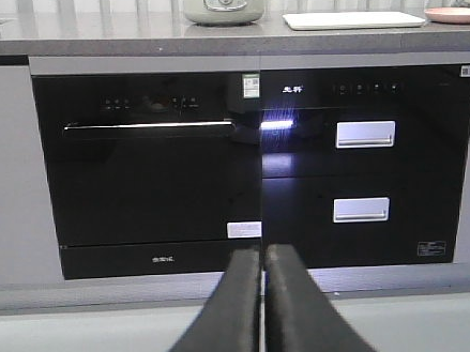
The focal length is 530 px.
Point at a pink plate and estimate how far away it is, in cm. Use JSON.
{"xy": [460, 14], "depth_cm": 147.5}
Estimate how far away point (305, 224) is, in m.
1.557
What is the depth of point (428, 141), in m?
1.485
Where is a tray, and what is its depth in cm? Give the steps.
Pixel: (353, 19)
Edges: (286, 22), (423, 18)
Size in pixels = sqrt((423 - 286)^2 + (22 - 18)^2) = 137 px
Actual size ≈ 38.5 cm
Depth = focal length * actual size / size in pixels = 530 * 38.5 / 137 = 148.9 cm
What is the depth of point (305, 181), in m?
1.507
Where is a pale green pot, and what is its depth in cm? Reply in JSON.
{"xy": [223, 0], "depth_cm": 146.4}
